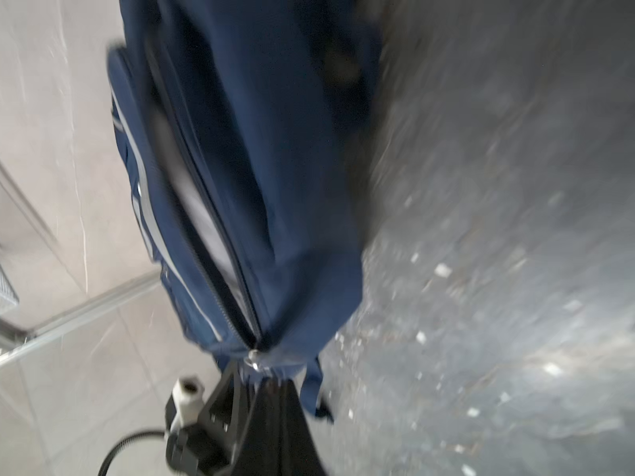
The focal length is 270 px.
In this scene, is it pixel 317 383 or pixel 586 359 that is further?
pixel 317 383

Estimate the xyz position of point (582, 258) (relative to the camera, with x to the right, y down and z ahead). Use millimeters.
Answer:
(94, 7, 112)

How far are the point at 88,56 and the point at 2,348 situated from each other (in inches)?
29.22

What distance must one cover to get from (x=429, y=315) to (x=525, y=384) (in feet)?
0.156

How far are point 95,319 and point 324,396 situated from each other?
771 mm

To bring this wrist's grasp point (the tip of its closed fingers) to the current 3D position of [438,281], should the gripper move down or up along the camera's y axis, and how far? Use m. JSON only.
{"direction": "up", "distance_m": 0.028}

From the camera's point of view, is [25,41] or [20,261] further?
[20,261]

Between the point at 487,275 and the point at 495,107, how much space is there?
6.8 centimetres

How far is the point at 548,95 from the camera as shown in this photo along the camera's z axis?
10.1 cm

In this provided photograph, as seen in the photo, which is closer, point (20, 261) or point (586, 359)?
point (586, 359)

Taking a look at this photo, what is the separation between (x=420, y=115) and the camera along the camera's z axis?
0.129 metres

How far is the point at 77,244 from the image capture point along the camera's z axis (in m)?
0.535

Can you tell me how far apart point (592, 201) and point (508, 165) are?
0.085ft

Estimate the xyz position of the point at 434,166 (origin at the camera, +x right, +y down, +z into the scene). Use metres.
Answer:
(0.053, -0.031, 0.133)

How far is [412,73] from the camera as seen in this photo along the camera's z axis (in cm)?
12.4

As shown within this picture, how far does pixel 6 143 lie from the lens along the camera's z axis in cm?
32.4

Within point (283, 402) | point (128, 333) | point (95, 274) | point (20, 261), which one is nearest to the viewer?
point (283, 402)

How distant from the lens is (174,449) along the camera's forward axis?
0.266 metres

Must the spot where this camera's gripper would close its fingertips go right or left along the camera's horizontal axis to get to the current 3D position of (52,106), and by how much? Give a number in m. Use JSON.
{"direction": "left", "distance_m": 0.370}

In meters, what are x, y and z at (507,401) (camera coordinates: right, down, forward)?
(0.097, 0.080, 0.156)

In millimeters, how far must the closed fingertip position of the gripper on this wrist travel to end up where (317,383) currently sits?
236

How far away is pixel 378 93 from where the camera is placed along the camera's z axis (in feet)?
0.450

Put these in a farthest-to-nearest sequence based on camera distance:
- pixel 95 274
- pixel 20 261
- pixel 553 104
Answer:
pixel 95 274
pixel 20 261
pixel 553 104

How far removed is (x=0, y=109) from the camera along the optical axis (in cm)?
29.6

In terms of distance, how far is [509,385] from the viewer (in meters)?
0.151

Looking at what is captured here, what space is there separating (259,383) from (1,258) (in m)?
0.590

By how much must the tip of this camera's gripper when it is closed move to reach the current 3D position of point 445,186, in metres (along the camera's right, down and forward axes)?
(0.073, -0.073, 0.041)
